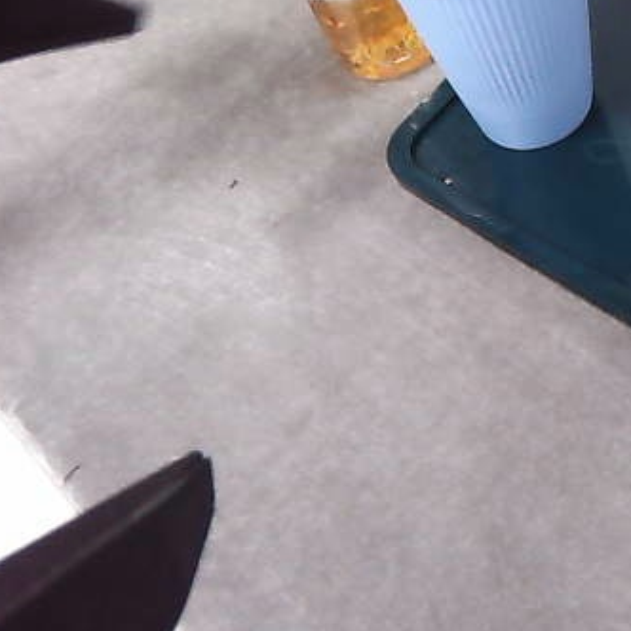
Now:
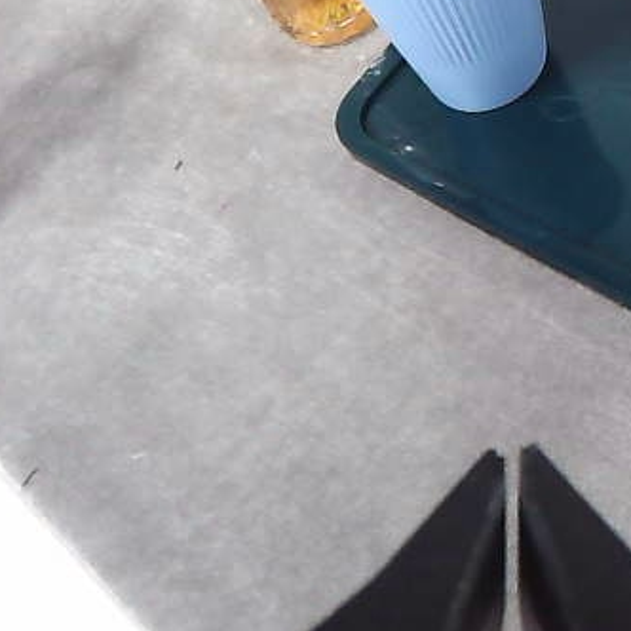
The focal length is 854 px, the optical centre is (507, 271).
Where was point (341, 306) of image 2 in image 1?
[382, 326]
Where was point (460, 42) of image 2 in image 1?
[514, 83]
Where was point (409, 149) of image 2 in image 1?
[454, 181]
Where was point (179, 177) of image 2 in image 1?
[233, 195]
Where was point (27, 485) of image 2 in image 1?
[69, 480]
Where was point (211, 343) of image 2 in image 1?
[255, 353]
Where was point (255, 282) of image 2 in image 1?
[300, 298]
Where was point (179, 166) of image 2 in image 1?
[234, 185]
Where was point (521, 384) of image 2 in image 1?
[553, 411]
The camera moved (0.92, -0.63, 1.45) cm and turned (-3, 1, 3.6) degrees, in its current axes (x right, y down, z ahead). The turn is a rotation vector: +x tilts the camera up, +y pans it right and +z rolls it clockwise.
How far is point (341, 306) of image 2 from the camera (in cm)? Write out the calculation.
Match in image 1: (382, 326)
Lens distortion: small
Without the rotation = (382, 326) rotated by (3, -1, -3.6) degrees = (369, 290)
Parallax in x = 369 - 341 = 28 px
Pixels from centre = 369 - 507 = -138 px
Depth = (focal length * move right - pixels from centre * move ahead) / parallax = (854 * 0.92 - (-138) * 1.45) / 28 = (785.68 - (-200.1)) / 28 = 985.78 / 28 = 35.2 cm
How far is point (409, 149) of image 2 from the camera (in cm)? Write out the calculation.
Match in image 1: (454, 181)
Lens distortion: small
Without the rotation = (454, 181) rotated by (3, -1, -3.6) degrees = (432, 139)
Parallax in x = 432 - 409 = 23 px
Pixels from centre = 432 - 507 = -75 px
Depth = (focal length * move right - pixels from centre * move ahead) / parallax = (854 * 0.92 - (-75) * 1.45) / 23 = (785.68 - (-108.75)) / 23 = 894.43 / 23 = 38.9 cm
